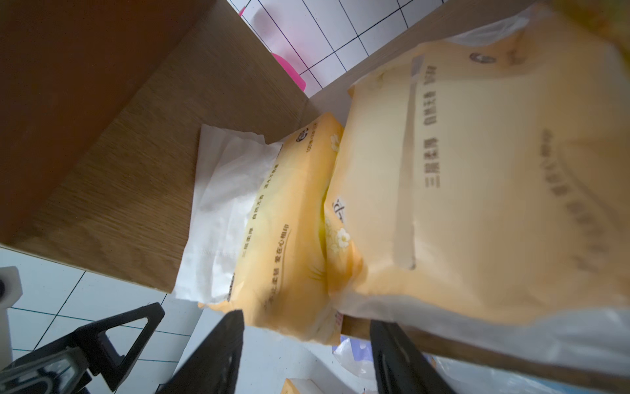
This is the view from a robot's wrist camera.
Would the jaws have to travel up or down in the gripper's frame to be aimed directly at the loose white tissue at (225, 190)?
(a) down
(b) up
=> (b) up
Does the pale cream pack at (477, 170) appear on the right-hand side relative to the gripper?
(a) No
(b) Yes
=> (b) Yes
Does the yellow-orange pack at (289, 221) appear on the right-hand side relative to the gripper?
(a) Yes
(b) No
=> (b) No
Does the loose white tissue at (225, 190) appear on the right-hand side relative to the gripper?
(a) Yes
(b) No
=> (b) No
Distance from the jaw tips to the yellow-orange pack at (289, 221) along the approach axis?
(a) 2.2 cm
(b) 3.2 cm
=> (b) 3.2 cm
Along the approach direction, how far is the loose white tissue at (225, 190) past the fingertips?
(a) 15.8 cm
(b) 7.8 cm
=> (b) 7.8 cm
